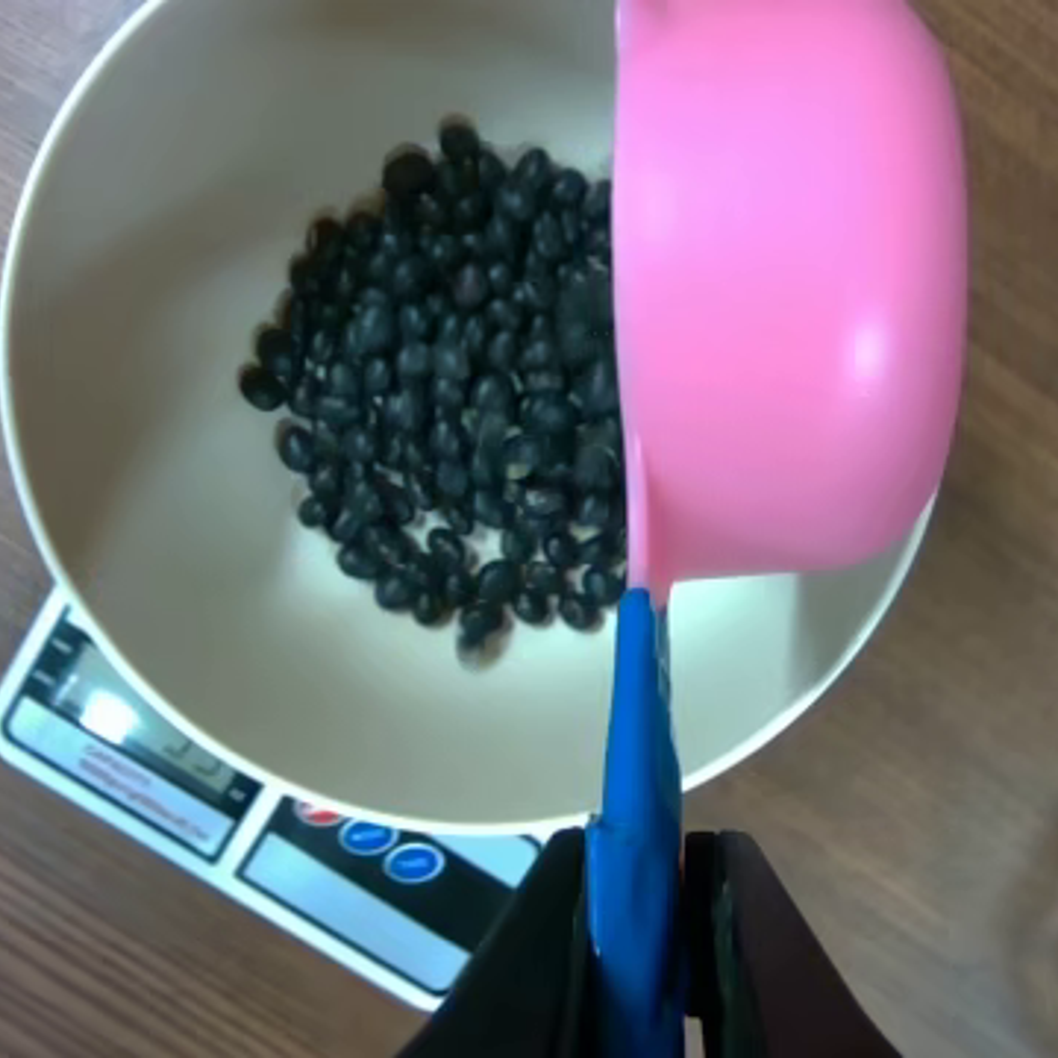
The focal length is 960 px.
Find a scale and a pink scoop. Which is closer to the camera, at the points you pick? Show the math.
Scale: pixel (383, 894), depth ≈ 25.7 cm
Pink scoop: pixel (789, 121), depth ≈ 10.7 cm
Depths: 10.7 < 25.7
Closer to the camera: pink scoop
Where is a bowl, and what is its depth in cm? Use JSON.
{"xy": [239, 113], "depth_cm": 18.8}
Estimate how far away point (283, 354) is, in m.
0.22
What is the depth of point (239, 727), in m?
0.18
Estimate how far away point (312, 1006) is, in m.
0.28
